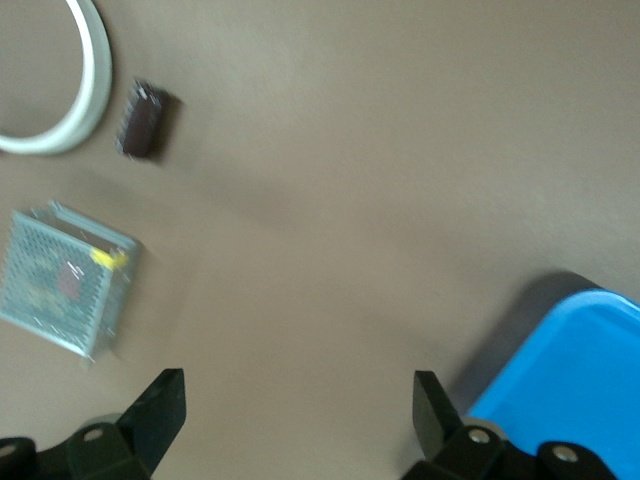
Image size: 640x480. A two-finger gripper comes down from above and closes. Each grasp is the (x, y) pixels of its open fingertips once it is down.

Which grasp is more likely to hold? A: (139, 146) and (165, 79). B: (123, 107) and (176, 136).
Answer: B

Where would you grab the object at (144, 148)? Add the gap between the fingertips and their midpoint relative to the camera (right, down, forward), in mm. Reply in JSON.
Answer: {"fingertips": [[142, 167], [156, 76]], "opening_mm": 79, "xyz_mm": [-151, -106, 336]}

